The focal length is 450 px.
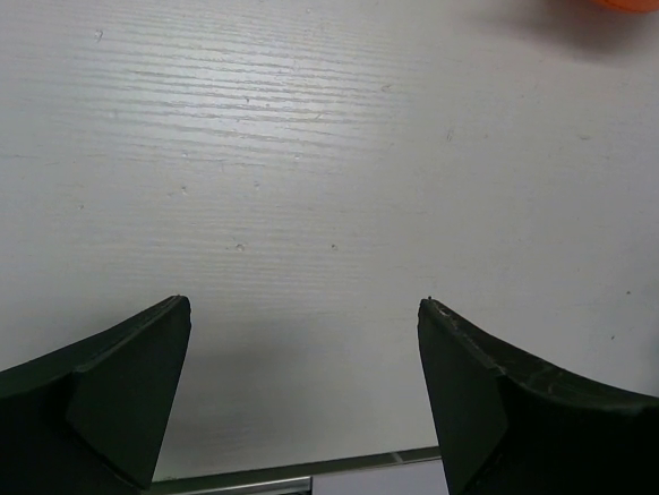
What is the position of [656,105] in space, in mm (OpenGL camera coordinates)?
(228, 99, -316)

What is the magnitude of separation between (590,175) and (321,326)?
0.693 feet

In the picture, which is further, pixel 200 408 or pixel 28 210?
pixel 200 408

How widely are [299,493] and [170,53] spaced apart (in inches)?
10.21

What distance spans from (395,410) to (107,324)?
7.05 inches

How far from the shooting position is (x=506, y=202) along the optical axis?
0.947ft

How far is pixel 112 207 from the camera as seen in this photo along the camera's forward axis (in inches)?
8.70

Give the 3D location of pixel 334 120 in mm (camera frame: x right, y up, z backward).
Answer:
(3, 71, -250)

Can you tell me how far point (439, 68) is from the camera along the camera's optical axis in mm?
265

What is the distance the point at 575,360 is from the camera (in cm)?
32.1

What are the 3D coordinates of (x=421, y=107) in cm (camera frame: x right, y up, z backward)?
(5.4, 8.2, -26.4)

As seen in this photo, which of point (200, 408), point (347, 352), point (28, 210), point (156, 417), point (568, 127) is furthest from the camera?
point (568, 127)

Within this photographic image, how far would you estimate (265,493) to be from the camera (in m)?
0.260

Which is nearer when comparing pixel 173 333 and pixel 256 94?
pixel 173 333

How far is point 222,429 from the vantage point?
250 mm

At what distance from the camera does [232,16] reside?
0.228m

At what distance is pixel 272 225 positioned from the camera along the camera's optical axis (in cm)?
24.6

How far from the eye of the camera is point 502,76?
0.911ft

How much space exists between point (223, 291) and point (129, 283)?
0.048m

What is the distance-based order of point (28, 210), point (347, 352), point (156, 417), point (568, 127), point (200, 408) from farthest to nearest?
point (568, 127)
point (347, 352)
point (200, 408)
point (28, 210)
point (156, 417)

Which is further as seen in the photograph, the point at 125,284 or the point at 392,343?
the point at 392,343

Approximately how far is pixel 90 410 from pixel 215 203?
0.162 metres

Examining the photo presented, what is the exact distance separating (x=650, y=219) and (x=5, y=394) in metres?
0.387
